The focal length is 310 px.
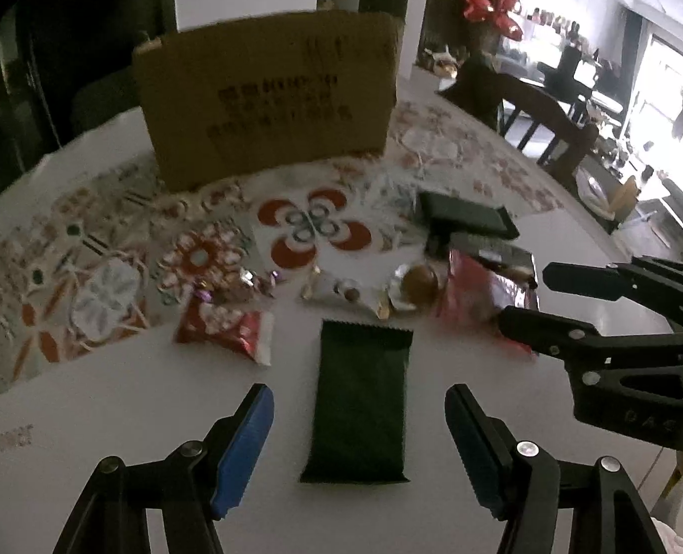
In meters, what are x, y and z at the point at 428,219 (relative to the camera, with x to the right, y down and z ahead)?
(0.067, -0.046, 0.232)

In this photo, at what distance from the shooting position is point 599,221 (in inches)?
47.83

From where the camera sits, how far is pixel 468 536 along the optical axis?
105 millimetres

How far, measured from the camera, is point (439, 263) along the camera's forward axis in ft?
0.709

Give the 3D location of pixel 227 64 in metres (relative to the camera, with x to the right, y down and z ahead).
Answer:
(-0.091, -0.169, 0.188)

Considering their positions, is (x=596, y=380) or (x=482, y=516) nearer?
(x=596, y=380)

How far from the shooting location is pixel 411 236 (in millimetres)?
233

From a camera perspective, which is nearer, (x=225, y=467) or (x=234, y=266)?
(x=225, y=467)

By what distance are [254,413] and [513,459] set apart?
0.081 m

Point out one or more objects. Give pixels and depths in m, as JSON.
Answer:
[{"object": "patterned runner", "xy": [113, 250], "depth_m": 0.222}, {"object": "cardboard box", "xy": [268, 100], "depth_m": 0.227}, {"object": "dark green packet", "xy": [361, 400], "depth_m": 0.146}, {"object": "small red-and-white packet", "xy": [226, 327], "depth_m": 0.160}]

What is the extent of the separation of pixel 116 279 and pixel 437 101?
0.514m

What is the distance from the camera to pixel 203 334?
0.517 feet

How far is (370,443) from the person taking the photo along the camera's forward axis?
0.132 meters

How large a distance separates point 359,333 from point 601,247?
29.9cm

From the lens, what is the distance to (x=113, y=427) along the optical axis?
0.133 metres

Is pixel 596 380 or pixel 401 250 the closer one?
pixel 596 380

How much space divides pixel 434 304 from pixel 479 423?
0.365 ft

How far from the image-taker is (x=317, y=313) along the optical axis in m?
0.187
